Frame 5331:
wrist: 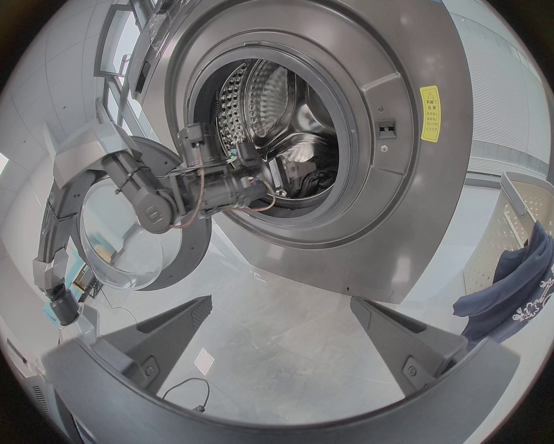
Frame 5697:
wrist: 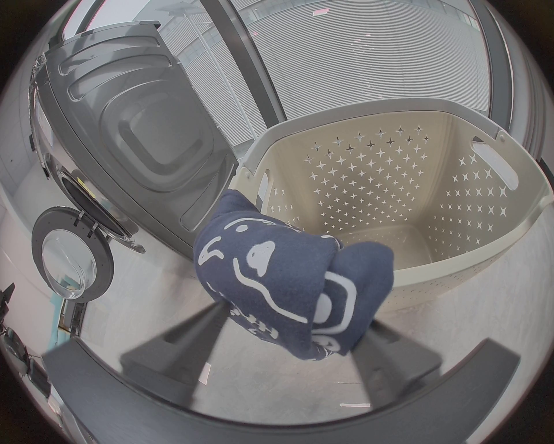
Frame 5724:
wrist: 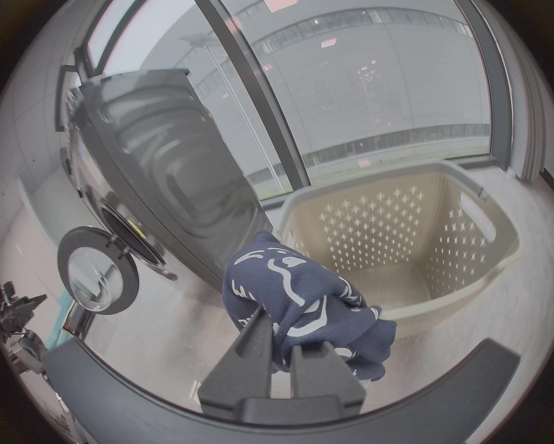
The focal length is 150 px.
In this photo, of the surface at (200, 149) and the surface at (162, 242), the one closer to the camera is the surface at (162, 242).
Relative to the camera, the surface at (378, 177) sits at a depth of 26.6 centimeters.
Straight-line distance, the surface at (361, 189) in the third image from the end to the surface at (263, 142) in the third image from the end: 47.7 centimeters.
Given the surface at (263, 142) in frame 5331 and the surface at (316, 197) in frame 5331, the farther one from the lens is the surface at (263, 142) in frame 5331.
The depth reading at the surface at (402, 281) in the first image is 25.6 centimeters.
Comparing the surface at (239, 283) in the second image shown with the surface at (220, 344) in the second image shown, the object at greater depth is the surface at (220, 344) in the second image shown.
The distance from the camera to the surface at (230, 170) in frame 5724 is 49.1 centimeters.
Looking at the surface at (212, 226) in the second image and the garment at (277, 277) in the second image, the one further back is the surface at (212, 226) in the second image.
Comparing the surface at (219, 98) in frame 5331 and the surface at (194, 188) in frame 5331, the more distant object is the surface at (219, 98) in frame 5331.
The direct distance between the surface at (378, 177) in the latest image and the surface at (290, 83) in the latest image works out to 72.0 centimeters.
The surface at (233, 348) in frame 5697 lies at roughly 34.4 centimeters from the camera.
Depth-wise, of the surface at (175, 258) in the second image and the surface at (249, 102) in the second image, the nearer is the surface at (175, 258) in the second image.
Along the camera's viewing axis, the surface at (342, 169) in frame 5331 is 17.7 centimeters out.
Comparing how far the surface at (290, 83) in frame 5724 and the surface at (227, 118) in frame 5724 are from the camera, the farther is the surface at (227, 118) in frame 5724.
